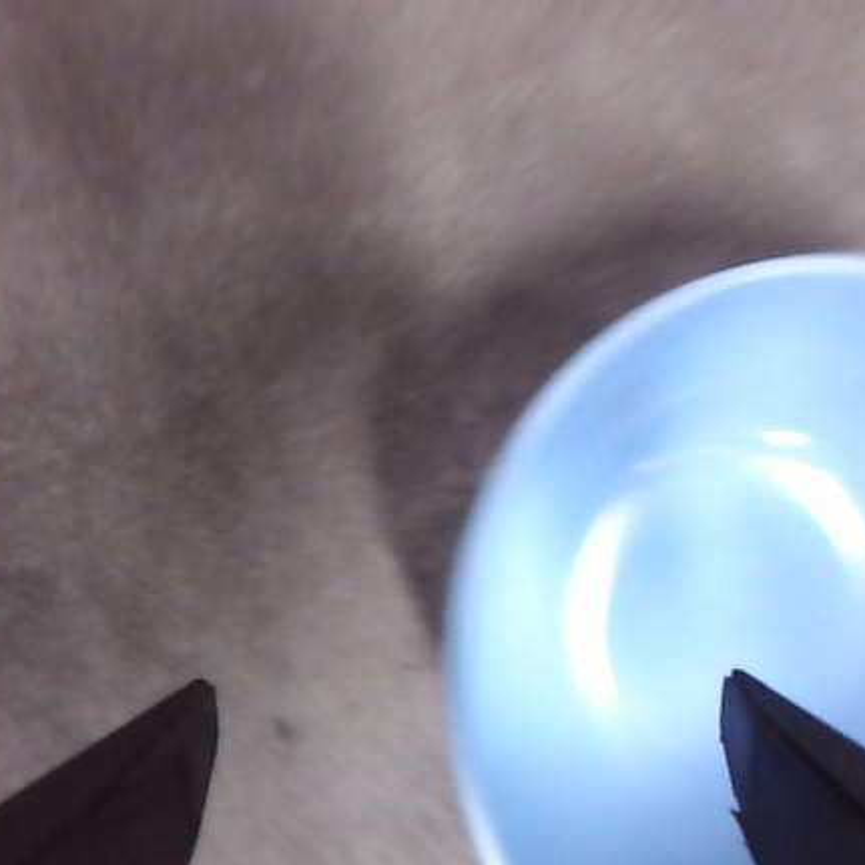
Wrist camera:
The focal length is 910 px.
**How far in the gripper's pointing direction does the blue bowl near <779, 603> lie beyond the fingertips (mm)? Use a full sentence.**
The fingertips would draw even with the blue bowl near <779, 603> after a forward move of 61 mm.

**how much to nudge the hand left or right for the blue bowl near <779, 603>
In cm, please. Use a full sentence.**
The arm's lateral step to align the jaws with the blue bowl near <779, 603> is 6.2 cm to the right.

